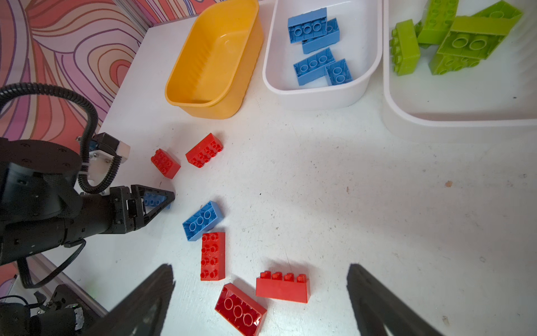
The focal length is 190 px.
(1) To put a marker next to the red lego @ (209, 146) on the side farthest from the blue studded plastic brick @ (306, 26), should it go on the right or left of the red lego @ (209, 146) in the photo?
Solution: left
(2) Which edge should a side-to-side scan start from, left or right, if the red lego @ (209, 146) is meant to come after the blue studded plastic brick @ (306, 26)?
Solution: right
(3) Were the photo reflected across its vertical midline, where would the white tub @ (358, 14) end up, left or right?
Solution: left
